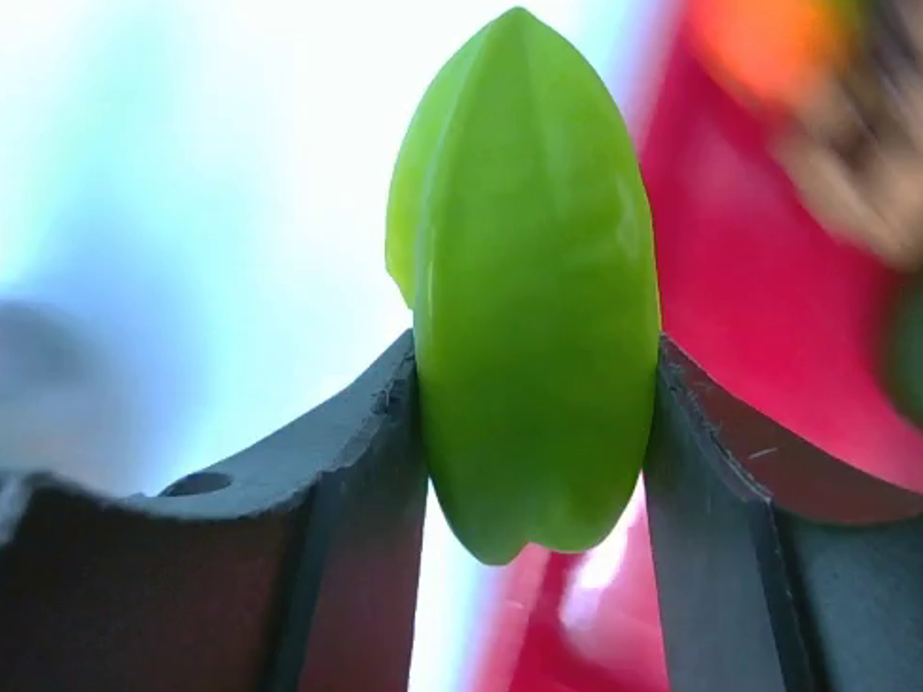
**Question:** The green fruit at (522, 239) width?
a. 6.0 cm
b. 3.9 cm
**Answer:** b

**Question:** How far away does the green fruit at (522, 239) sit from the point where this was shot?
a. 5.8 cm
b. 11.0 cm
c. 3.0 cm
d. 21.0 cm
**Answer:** b

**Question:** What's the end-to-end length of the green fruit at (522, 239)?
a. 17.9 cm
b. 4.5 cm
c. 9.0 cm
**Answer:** c

